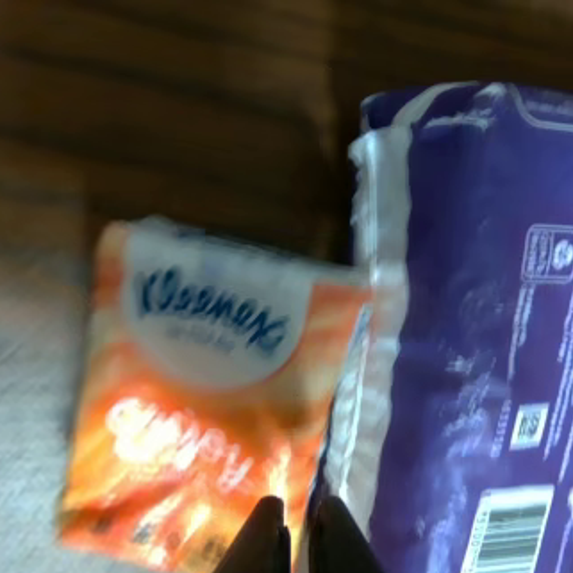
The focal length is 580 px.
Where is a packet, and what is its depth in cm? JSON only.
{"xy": [225, 320], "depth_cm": 11.5}
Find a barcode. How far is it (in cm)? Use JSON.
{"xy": [498, 563], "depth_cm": 12.1}
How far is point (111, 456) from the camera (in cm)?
11.9
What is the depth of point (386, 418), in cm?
11.8
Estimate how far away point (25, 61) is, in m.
0.117
